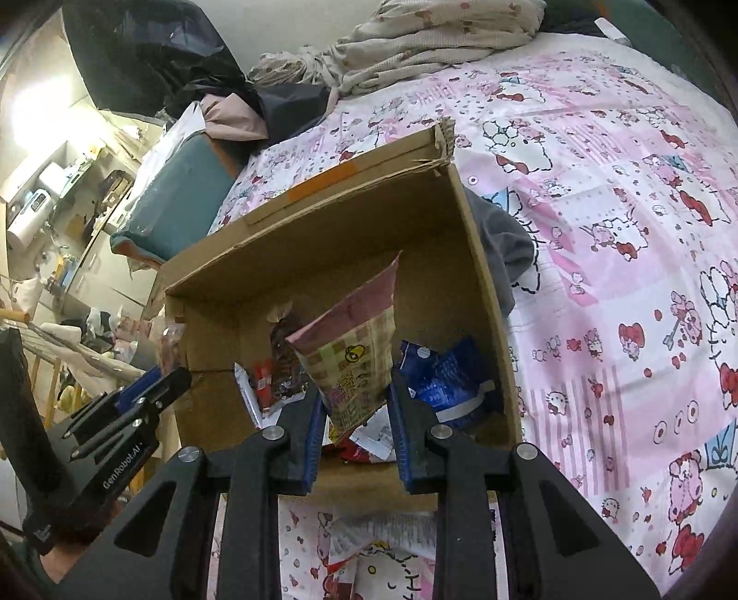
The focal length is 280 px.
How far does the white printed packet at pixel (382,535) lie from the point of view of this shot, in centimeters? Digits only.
14.1
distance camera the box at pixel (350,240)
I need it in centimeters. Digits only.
21.7
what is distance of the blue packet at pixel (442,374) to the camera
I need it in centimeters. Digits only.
19.2
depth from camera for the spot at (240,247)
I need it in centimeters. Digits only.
19.5
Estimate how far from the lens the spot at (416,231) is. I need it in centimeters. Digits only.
21.4
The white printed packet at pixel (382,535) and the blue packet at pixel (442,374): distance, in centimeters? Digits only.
12.2
